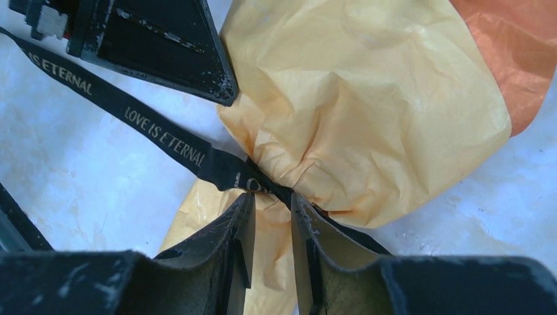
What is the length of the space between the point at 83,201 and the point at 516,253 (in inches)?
13.65

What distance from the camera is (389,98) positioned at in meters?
0.13

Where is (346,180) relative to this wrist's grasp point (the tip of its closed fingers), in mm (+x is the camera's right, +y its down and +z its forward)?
(40, -9, 2)

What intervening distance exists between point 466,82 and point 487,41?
0.02 metres

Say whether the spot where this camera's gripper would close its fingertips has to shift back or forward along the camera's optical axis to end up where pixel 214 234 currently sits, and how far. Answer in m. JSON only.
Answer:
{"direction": "back", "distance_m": 0.060}

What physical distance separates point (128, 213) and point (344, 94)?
0.22 metres

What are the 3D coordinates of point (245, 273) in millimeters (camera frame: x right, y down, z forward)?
(-13, 45, 111)

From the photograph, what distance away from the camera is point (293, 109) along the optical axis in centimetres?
14.0

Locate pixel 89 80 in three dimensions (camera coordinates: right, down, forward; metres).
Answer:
(-0.178, -0.074, 0.263)

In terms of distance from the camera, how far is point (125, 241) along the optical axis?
0.25 meters

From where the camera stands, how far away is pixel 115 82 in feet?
0.86

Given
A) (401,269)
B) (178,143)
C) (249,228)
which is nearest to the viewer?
(401,269)

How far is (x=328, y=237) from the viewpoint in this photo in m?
0.09

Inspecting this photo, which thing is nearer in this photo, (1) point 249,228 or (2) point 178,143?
(1) point 249,228

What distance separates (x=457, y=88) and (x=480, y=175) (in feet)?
0.29

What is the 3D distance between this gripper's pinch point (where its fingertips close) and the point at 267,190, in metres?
0.02

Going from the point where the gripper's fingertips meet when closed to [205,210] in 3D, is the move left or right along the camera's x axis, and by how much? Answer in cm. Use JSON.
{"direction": "left", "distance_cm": 4.1}

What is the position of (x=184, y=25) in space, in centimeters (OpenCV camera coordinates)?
(-4.4, -6.3, 13.3)

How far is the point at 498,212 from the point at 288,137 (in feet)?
0.48

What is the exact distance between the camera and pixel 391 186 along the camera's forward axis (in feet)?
0.47

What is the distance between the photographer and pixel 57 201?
273 mm

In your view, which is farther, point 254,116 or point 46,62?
point 46,62

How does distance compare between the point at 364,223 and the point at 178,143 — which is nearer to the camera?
the point at 364,223

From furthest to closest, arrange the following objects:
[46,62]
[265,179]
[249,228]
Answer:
[46,62] > [265,179] > [249,228]

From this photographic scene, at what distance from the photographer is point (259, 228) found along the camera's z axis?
6.68 inches

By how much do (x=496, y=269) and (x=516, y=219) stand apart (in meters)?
0.19

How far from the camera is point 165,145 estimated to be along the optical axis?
9.21 inches
